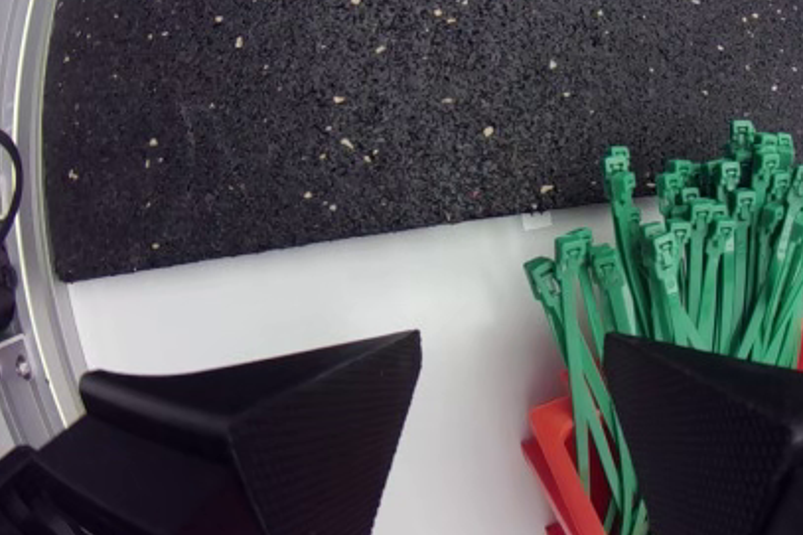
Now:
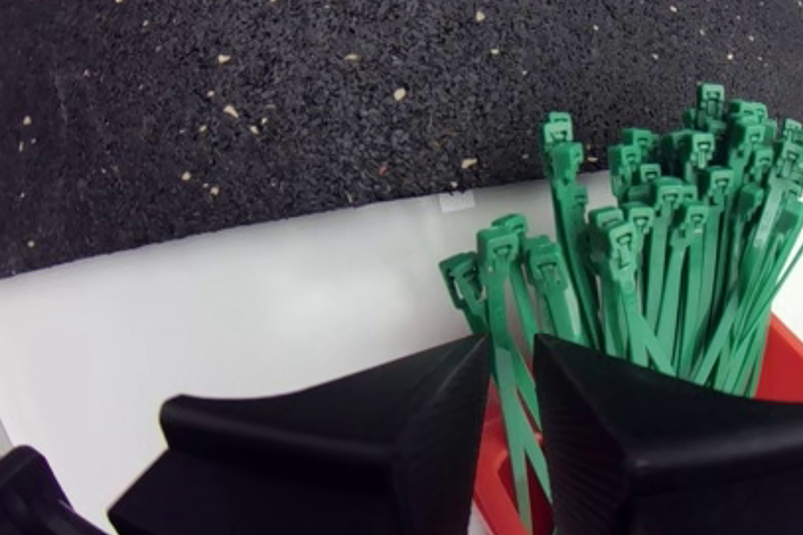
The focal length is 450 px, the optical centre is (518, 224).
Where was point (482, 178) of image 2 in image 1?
[557, 201]
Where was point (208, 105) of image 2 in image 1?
[326, 137]
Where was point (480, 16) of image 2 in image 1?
[553, 64]
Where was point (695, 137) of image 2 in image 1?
[724, 165]
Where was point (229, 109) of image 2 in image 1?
[345, 141]
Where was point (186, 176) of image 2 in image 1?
[308, 195]
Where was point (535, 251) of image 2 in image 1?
[599, 255]
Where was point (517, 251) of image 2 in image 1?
[585, 255]
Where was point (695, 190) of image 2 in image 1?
[725, 208]
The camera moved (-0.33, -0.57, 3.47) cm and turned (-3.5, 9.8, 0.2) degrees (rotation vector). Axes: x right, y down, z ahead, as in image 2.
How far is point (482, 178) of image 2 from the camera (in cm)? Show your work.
Match in image 1: (557, 201)
Lens distortion: small
Corrected for the turn = (557, 201) rotated by (3.5, -9.8, -0.2) degrees = (480, 173)
Disparity in y = 173 - 178 = -5 px, too small to triangulate
Depth by eye ≈ 17.6 cm
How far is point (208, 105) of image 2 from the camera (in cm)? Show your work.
Match in image 1: (326, 137)
Lens distortion: too large to triangulate
Depth by eye ≈ 12.9 cm
